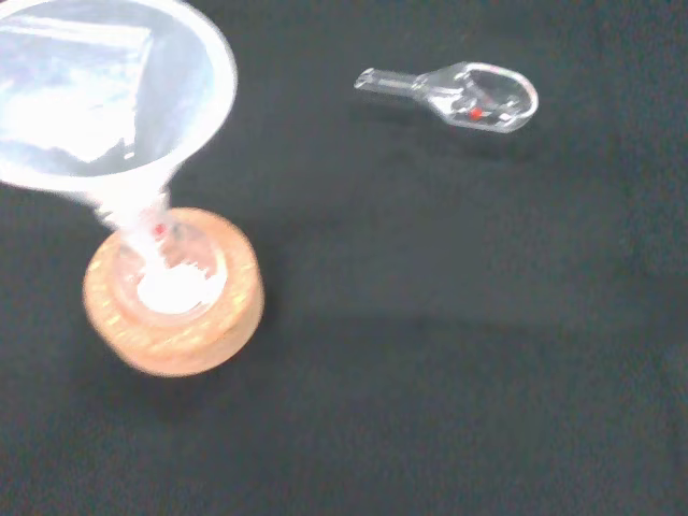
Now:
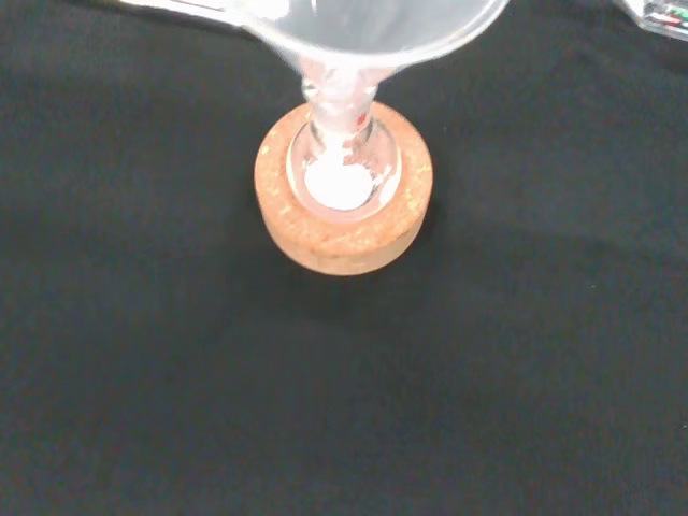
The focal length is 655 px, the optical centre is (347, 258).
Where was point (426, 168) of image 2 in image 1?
[250, 265]
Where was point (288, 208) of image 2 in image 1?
[117, 317]
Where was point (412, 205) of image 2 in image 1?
[237, 301]
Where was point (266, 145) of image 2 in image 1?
[96, 261]
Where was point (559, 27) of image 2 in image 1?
[380, 129]
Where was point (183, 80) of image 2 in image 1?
[30, 208]
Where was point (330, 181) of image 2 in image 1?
[154, 287]
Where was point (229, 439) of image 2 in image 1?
out of view
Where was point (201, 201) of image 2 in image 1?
[45, 320]
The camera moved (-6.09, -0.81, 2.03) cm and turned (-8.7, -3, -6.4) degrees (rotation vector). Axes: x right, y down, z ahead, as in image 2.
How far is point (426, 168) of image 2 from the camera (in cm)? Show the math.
Match in image 1: (250, 265)
Lens distortion: small
Without the rotation = (250, 265) rotated by (8.7, 3, 6.4) degrees = (289, 156)
Shift in x = 289 - 426 = -137 px
Pixels from centre = 289 - 347 = -58 px
Depth = (focal length * move right - pixels from centre * move ahead) / shift = (655 * (-6.09) - (-58) * 2.03) / (-137) = (-3988.95 - (-117.74)) / (-137) = -3871.21 / (-137) = 28.3 cm
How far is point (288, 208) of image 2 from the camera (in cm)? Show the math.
Match in image 1: (117, 317)
Lens distortion: small
Without the rotation = (117, 317) rotated by (8.7, 3, 6.4) degrees = (155, 194)
Shift in x = 155 - 288 = -133 px
Pixels from centre = 155 - 347 = -192 px
Depth = (focal length * move right - pixels from centre * move ahead) / shift = (655 * (-6.09) - (-192) * 2.03) / (-133) = (-3988.95 - (-389.76)) / (-133) = -3599.19 / (-133) = 27.1 cm
